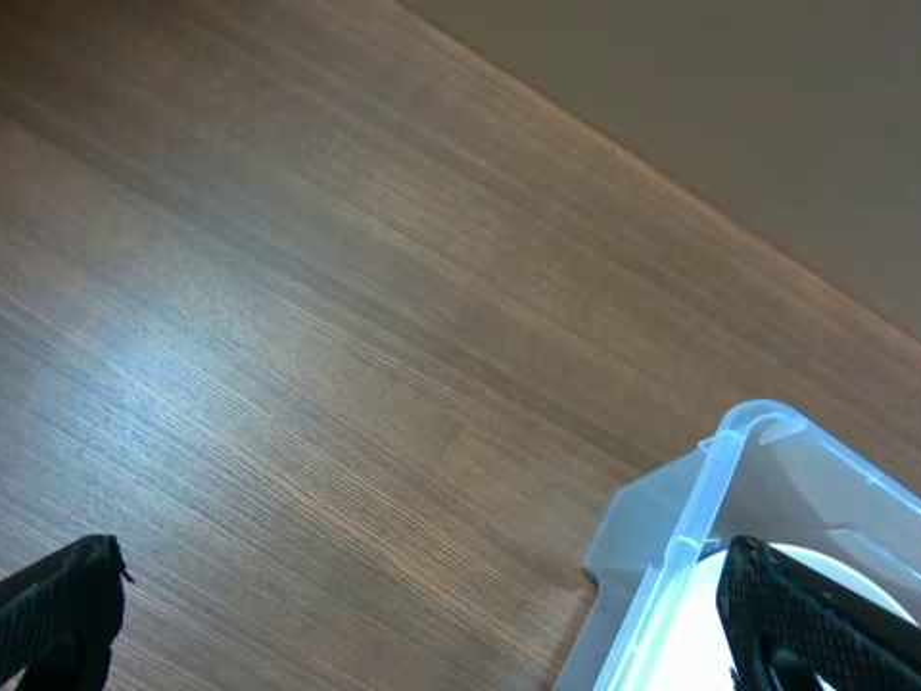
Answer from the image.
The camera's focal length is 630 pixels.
The lateral offset of the container at pixel (783,461) from the gripper fingertips is seventeen centimetres right.
The approach depth from the fingertips to the container at pixel (783,461) is about seventeen centimetres.
